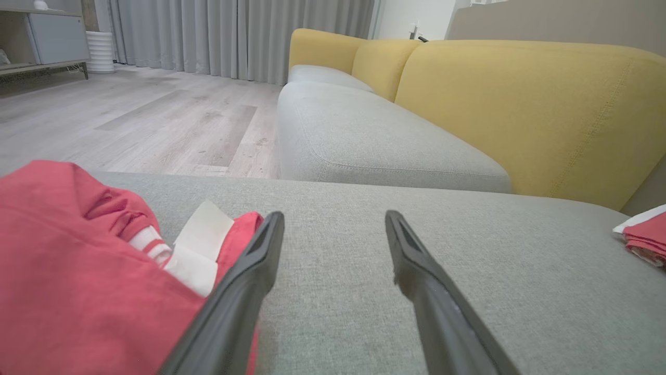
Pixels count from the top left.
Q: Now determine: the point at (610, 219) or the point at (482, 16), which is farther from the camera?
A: the point at (482, 16)
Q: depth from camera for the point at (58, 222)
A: 9.4 centimeters
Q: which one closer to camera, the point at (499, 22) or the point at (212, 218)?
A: the point at (212, 218)
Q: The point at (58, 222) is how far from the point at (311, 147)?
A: 50.8 centimeters
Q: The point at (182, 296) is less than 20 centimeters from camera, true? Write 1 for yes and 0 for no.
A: 1
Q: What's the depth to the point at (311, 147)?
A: 58.2 centimeters
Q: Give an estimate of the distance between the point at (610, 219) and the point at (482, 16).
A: 134.0 centimeters
